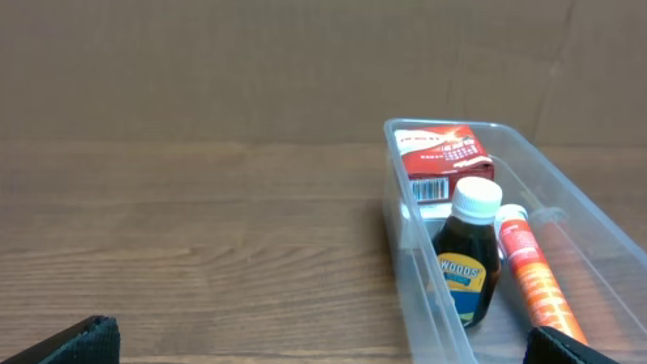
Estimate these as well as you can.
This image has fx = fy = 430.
Please tell me the depth of the box at pixel (447,161) as seen from the camera. (Unit: meters) Answer: 0.347
I want the depth gap: how far behind the bottle at pixel (469,252) is point (79,204) (meters)? Answer: 0.161
Hey, which is nearer the camera, the tube at pixel (541,282) or the cardboard wall at pixel (228,46)? Answer: tube
Can you tell how far point (150,211) is from the camera (meters)? Answer: 0.442
Camera-to-point (386,128) range (meters)? Answer: 0.407
Can you tell how much farther the camera is from point (592,98) than from point (390,338) (meters)? Answer: 0.310
